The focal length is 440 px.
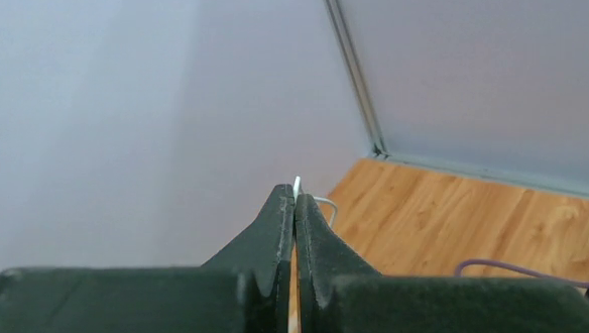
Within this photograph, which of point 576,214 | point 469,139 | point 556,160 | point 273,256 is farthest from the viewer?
point 469,139

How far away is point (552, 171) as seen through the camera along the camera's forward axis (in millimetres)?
962

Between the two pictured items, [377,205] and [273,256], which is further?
[377,205]

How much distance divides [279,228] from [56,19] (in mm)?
677

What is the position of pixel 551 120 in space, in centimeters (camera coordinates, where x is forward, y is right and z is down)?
(88.7, 53.0, -9.5)

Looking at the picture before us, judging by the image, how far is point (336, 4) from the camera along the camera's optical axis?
40.53 inches

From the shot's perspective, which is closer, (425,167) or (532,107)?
(532,107)

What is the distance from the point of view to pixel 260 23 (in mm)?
905

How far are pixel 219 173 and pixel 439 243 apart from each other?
0.476 metres

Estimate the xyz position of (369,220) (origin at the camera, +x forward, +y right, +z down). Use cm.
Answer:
(102.9, 17.6, 12.6)

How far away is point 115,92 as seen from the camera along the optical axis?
28.34 inches

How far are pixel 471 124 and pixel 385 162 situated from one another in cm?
25.0

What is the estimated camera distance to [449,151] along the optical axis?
1120mm

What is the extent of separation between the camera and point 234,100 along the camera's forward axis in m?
0.895

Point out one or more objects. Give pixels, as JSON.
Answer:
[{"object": "white strand", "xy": [298, 186]}]

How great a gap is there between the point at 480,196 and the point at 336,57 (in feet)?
1.564

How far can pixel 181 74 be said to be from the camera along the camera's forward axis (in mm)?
799

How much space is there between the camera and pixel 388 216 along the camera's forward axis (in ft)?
3.343
